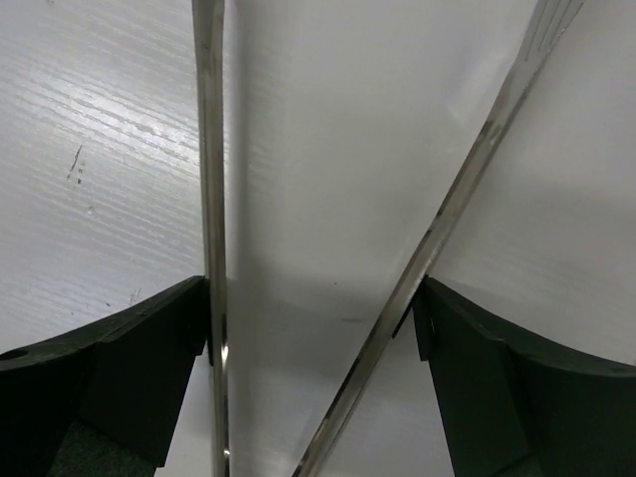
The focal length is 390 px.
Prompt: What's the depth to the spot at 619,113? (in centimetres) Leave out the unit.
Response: 14.1

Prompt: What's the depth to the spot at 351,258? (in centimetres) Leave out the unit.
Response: 15.0

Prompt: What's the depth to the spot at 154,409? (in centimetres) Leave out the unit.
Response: 10.9

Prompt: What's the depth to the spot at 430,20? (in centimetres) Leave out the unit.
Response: 13.8

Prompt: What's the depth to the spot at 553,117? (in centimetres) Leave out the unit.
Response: 14.2

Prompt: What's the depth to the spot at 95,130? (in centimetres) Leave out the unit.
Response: 14.5

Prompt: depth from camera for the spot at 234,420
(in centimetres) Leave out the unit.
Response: 16.0

